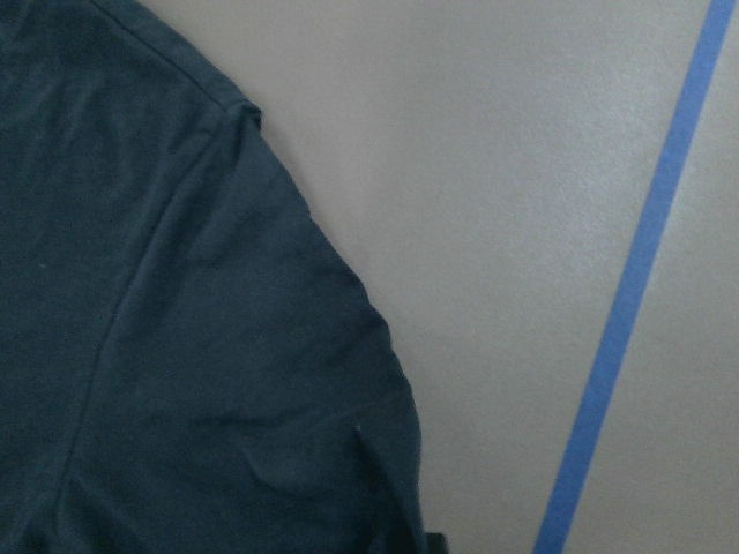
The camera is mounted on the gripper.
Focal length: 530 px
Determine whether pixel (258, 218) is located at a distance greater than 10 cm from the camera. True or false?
True
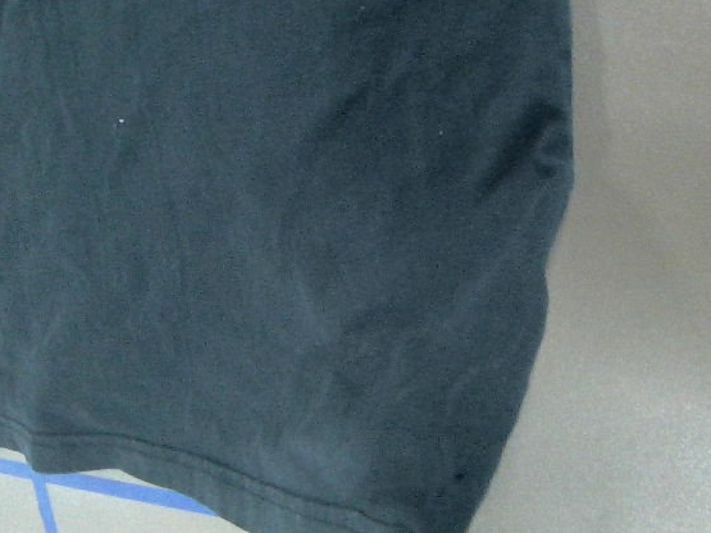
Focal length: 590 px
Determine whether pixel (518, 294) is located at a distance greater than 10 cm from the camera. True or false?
True
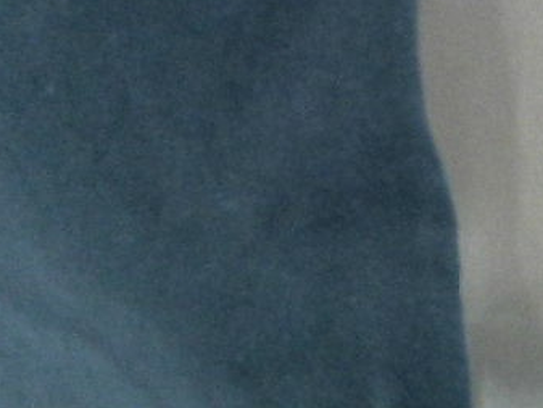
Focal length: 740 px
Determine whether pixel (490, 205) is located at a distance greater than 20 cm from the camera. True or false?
False
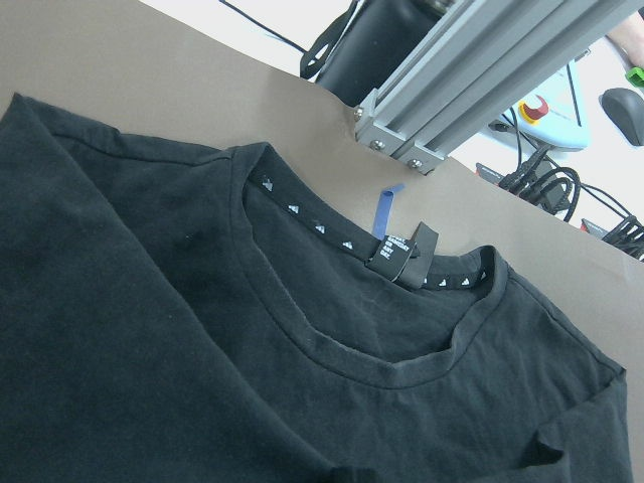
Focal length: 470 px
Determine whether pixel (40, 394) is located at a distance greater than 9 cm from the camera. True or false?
True
